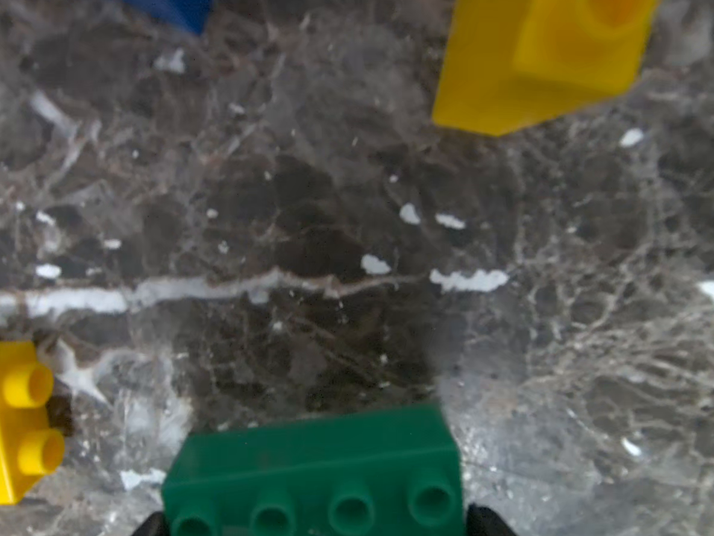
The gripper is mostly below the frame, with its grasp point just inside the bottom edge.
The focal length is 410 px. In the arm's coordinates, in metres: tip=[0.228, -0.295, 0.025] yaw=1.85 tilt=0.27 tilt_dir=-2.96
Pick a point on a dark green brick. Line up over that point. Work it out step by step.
Dark green brick: pixel (310, 478)
Where the gripper would land: (315, 525)
Gap right in the picture: about -0.001 m
Gap up in the picture: about 0.018 m
Picture right, in the arm's axes = (cos(yaw), sin(yaw)) = (cos(1.85), sin(1.85)) = (-0.276, 0.961)
Picture up, in the arm's axes = (-sin(yaw), cos(yaw)) = (-0.961, -0.276)
Move = gap right * picture right + gap up * picture up = -0.001 * (-0.276, 0.961) + 0.018 * (-0.961, -0.276) = (-0.017, -0.006) m
New position = tip + move = (0.228, -0.295) + (-0.017, -0.006) = (0.211, -0.301) m
Length of the move = sqrt((-0.017)^2 + (-0.006)^2) = 0.018 m
Lined up before the move (within 0.02 m)? 0.018 < 0.02, so yes
